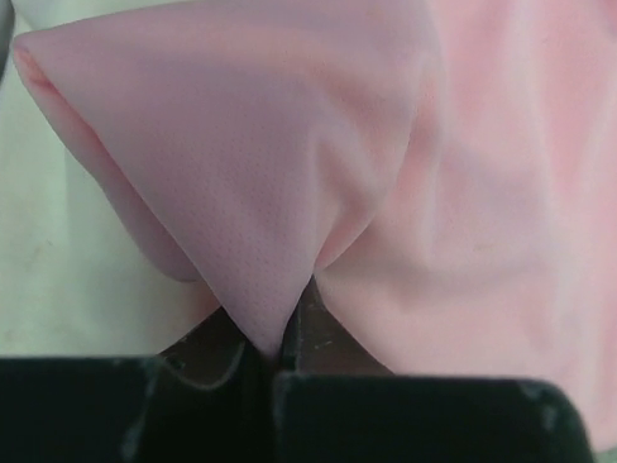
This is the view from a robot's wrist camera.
> the depth at the cream t-shirt @ x=43, y=252? Roughly is fine.
0.18 m
> If the hand keeps moving straight where it points, how far until the fingertips are level with the pink t-shirt @ x=510, y=151? Roughly is fine.
0.06 m
> What direction, left or right, puts the gripper in line with the cream t-shirt @ x=43, y=252?
Left
